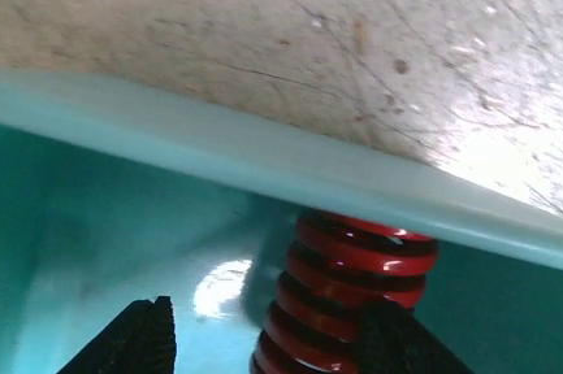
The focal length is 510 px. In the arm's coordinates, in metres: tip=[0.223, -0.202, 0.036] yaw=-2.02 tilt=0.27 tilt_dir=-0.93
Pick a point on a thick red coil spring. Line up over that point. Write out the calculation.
Thick red coil spring: at (346, 261)
Spot straight below the gripper: (265, 304)
Error right in the picture ~ 0.015 m
Error up in the picture ~ 0.012 m
Picture right, in the arm's axes = (cos(yaw), sin(yaw)) = (cos(-2.02), sin(-2.02)) = (-0.434, -0.901)
Picture up, in the arm's axes = (-sin(yaw), cos(yaw)) = (0.901, -0.434)
Move = error right * picture right + error up * picture up = 0.015 * (-0.434, -0.901) + 0.012 * (0.901, -0.434) = (0.004, -0.019) m
Goal = tip + move = (0.223, -0.202) + (0.004, -0.019) = (0.227, -0.221) m
Distance to move = sqrt(0.004**2 + (-0.019)**2) = 0.019 m
Lined up to begin with (within 0.02 m)? 0.019 < 0.02, so yes
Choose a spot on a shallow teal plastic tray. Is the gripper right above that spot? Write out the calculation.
Shallow teal plastic tray: at (170, 187)
Spot straight below the gripper: (265, 304)
Error right in the picture ~ -0.019 m
Error up in the picture ~ 0.021 m
Picture right, in the arm's axes = (cos(yaw), sin(yaw)) = (cos(-2.02), sin(-2.02)) = (-0.434, -0.901)
Picture up, in the arm's axes = (-sin(yaw), cos(yaw)) = (0.901, -0.434)
Move = error right * picture right + error up * picture up = -0.019 * (-0.434, -0.901) + 0.021 * (0.901, -0.434) = (0.027, 0.008) m
Goal = tip + move = (0.223, -0.202) + (0.027, 0.008) = (0.250, -0.194) m
Distance to move = sqrt(0.027**2 + 0.008**2) = 0.028 m
Lined up (within 0.02 m)? 0.028 >= 0.02, so no
